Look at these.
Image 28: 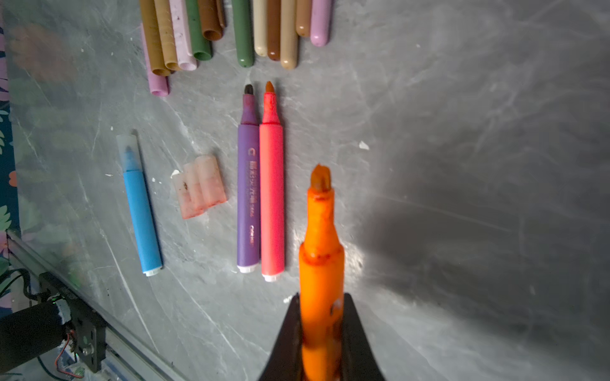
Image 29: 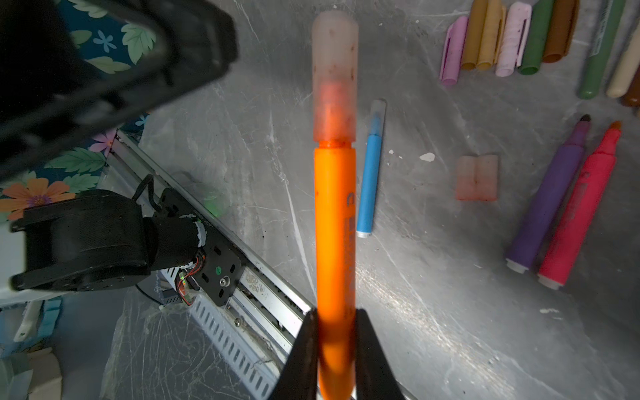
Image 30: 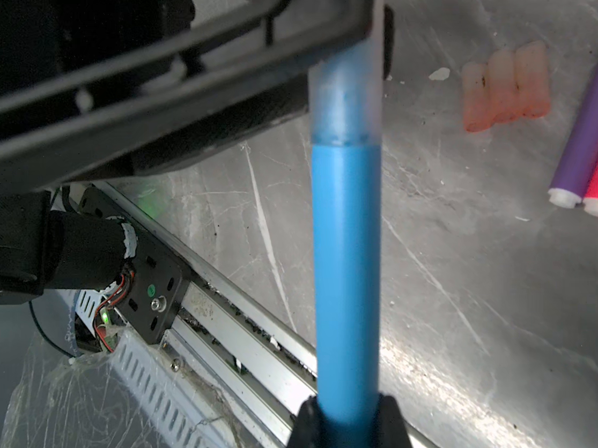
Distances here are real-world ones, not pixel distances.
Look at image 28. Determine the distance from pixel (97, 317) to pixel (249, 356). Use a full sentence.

The 3D distance between pixel (97, 317) and pixel (249, 356) comes to 264 millimeters.

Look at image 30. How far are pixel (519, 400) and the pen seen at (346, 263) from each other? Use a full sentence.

The direct distance between pixel (519, 400) and the pen seen at (346, 263) works out to 164 millimeters.

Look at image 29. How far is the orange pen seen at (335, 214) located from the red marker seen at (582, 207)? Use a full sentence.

The vector from the orange pen seen at (335, 214) to the red marker seen at (582, 207) has a length of 200 millimeters.

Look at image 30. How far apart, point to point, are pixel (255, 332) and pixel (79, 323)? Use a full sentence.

Going straight from pixel (255, 332) to pixel (79, 323) covers 231 millimeters.

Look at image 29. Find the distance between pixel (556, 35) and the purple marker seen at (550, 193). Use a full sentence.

The 3D distance between pixel (556, 35) and the purple marker seen at (550, 193) comes to 121 millimeters.

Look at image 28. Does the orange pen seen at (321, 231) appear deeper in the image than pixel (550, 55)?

No.

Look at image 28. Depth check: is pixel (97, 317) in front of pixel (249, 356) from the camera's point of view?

No.

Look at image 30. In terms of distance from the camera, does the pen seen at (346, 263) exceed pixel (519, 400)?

No.

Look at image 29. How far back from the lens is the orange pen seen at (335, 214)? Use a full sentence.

Along the camera's viewing axis, the orange pen seen at (335, 214) is 74 millimeters out.

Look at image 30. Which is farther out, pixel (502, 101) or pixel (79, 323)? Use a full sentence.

Of pixel (502, 101) and pixel (79, 323), the one with the larger depth is pixel (79, 323).

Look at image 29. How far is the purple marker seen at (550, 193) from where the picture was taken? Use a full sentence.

The picture puts the purple marker seen at (550, 193) at a depth of 171 millimeters.

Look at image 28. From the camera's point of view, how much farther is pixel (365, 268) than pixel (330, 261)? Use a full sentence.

The range offset of pixel (365, 268) beyond pixel (330, 261) is 67 millimeters.

